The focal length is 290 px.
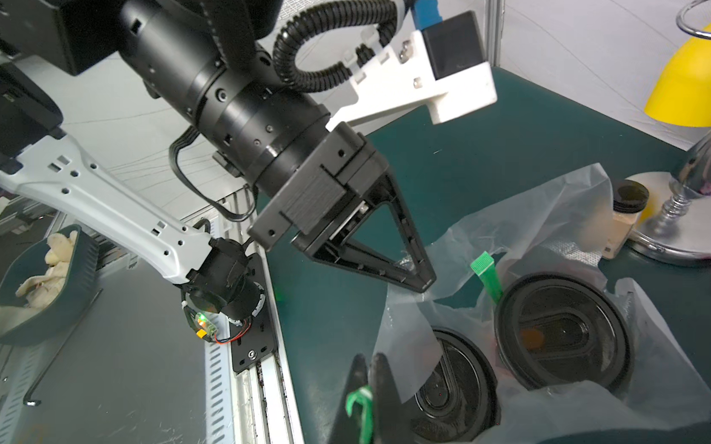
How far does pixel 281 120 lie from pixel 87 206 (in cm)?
30.1

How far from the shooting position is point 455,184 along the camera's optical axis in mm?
561

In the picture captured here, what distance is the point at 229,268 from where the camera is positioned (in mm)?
410

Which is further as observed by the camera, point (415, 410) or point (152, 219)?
point (152, 219)

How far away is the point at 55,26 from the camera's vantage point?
126 millimetres

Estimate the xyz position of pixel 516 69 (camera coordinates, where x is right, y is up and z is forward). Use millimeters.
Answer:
(415, 368, 713)

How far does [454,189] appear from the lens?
1.818ft

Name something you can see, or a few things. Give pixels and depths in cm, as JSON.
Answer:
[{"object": "small beige bottle", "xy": [624, 221], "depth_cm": 34.8}]

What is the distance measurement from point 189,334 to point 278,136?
19.88 inches

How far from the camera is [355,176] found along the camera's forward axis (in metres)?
0.135

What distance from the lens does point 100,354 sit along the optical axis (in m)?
0.549

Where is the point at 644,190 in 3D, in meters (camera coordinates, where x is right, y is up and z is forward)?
(0.346, 0.035, 0.332)

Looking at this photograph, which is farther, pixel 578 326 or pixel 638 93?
pixel 638 93

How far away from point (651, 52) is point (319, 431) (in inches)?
27.56

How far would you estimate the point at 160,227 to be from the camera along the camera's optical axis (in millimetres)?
360

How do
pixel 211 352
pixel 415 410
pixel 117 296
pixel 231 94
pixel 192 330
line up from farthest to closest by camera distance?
pixel 117 296
pixel 192 330
pixel 211 352
pixel 415 410
pixel 231 94

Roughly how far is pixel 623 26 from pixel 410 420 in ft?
2.186

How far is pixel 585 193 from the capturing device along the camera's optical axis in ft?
0.690
